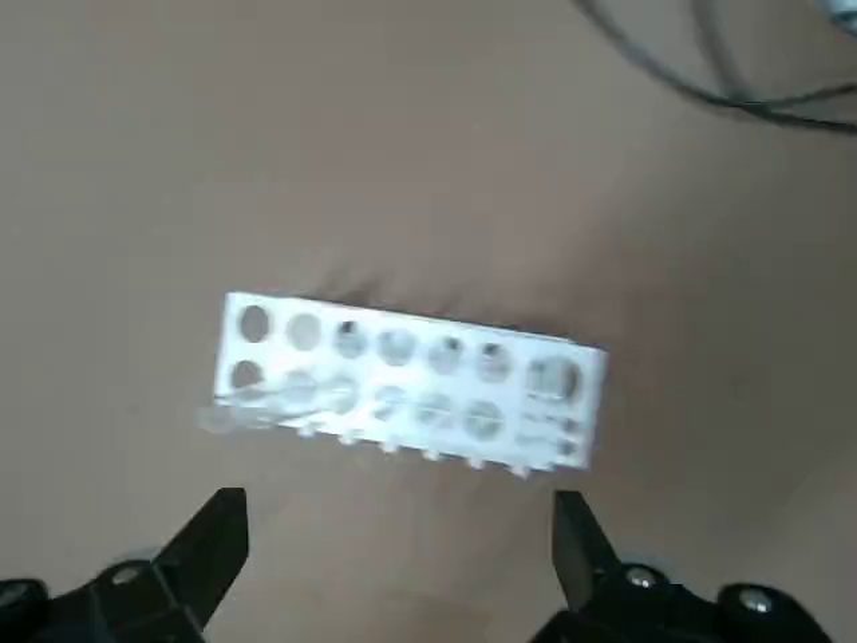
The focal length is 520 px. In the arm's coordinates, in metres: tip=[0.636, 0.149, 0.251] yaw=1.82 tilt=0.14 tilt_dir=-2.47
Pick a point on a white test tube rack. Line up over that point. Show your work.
White test tube rack: pixel (409, 382)
Spot straight below the gripper: (436, 414)
Gap right in the image ≈ -0.016 m
Gap up in the image ≈ 0.019 m
Image right, in the arm's axes = (cos(yaw), sin(yaw)) = (cos(1.82), sin(1.82)) = (-0.247, 0.969)
Image up, in the arm's axes = (-sin(yaw), cos(yaw)) = (-0.969, -0.247)
Move = gap right × image right + gap up × image up = -0.016 × (-0.247, 0.969) + 0.019 × (-0.969, -0.247) = (-0.014, -0.020) m
Goal = tip + move = (0.636, 0.149) + (-0.014, -0.020) = (0.622, 0.129) m
Distance to move = √((-0.014)² + (-0.020)²) = 0.024 m
Lined up already (within 0.02 m)? 0.024 ≥ 0.02, so no
